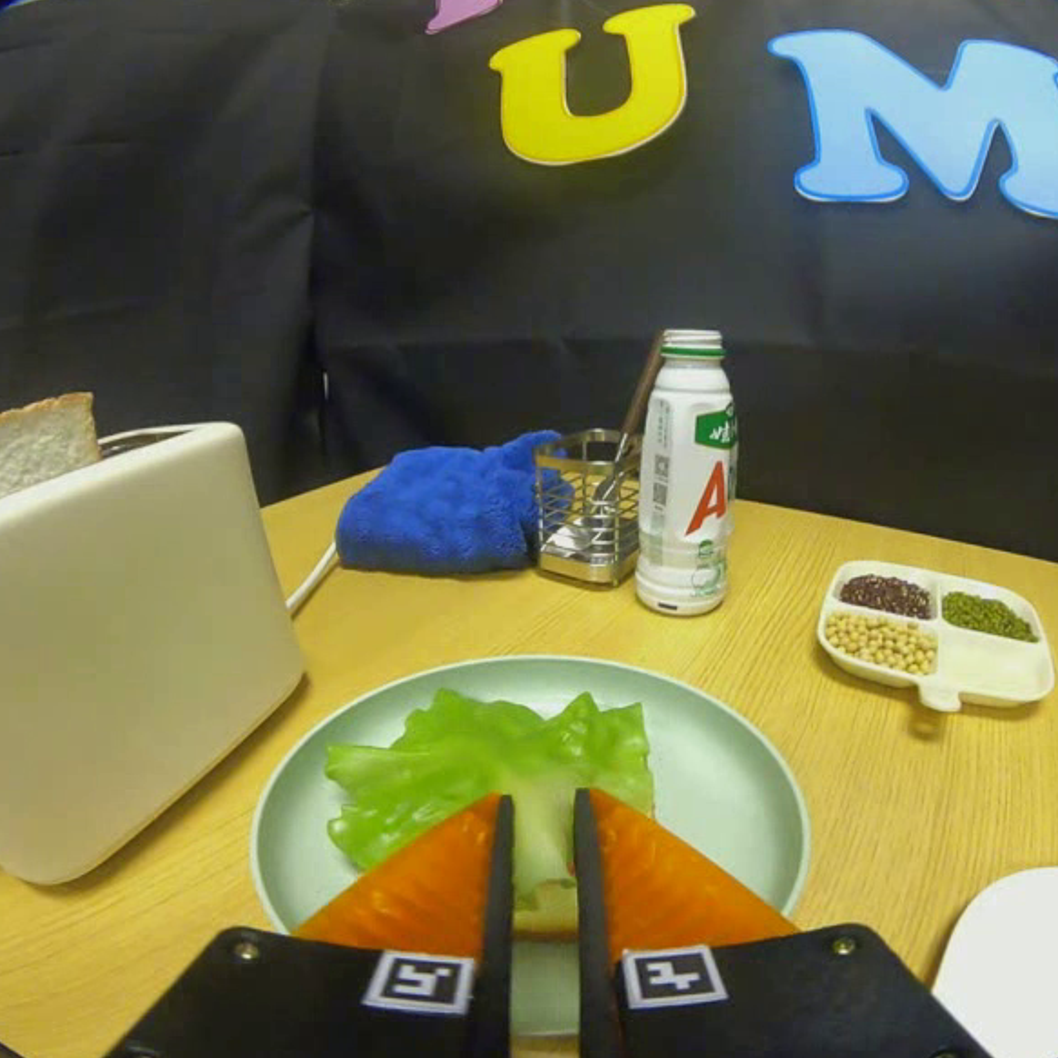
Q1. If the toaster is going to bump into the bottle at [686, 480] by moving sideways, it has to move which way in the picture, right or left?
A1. right

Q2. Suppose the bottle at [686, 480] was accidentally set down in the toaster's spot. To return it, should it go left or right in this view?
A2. right

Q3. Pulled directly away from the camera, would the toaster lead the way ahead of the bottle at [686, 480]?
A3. no

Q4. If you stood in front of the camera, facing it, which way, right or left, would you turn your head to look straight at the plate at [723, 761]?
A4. left

